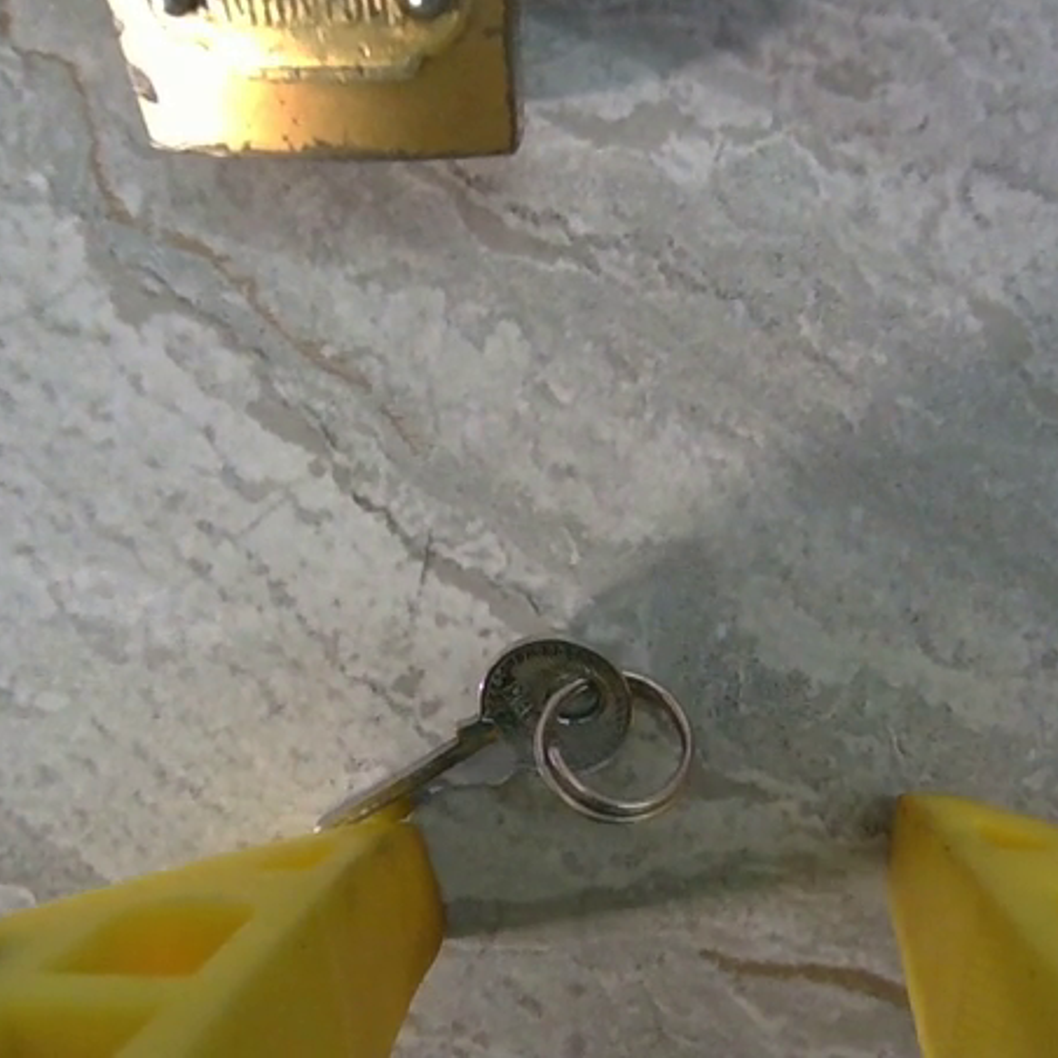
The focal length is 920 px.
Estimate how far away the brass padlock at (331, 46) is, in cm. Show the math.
Real size ≈ 2.9 cm
Edges: (122, 46), (511, 46)
Apparent size = 511 - 122 = 389 px
Depth = focal length × real size / apparent size = 920 × 2.9 / 389 = 6.9 cm
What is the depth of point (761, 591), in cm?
9.0
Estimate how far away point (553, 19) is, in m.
0.081
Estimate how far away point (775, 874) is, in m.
0.094
